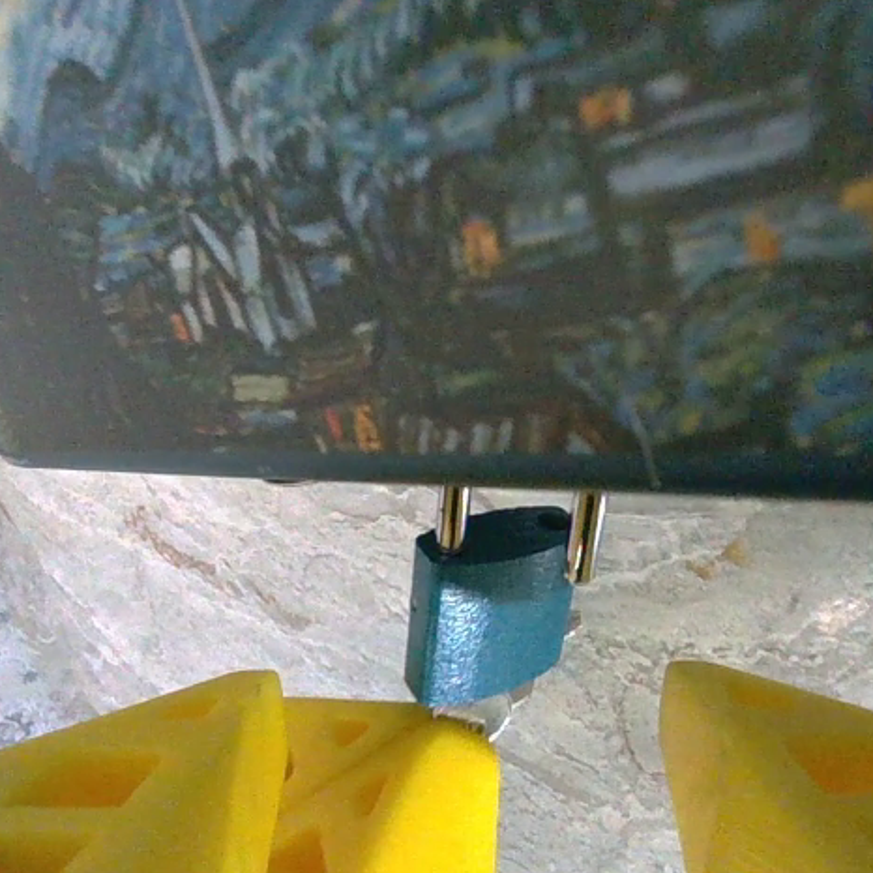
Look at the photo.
1. Gripper pointing at the padlock with under 2cm of offset from its axis?
yes
